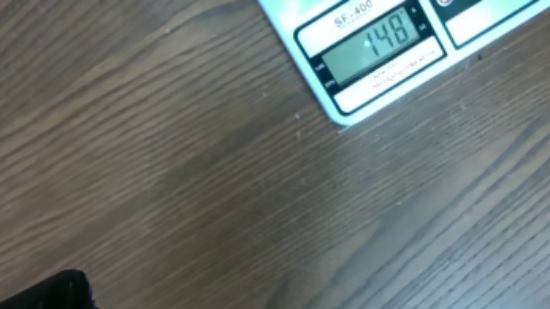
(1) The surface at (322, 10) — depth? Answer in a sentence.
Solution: The surface at (322, 10) sits about 27.0cm away.
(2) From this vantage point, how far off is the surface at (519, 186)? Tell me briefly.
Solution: About 30.0cm.
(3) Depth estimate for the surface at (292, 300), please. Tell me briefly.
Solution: Close to 32.4cm.
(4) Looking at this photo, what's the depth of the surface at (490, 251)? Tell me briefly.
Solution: 30.9cm, roughly.
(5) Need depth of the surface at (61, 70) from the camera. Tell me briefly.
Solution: Close to 30.9cm.
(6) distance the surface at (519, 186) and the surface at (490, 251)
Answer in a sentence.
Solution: It comes to 4.4cm.
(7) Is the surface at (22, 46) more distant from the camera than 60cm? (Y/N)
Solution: N.
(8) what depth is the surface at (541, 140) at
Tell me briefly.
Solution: About 29.4cm from the camera.
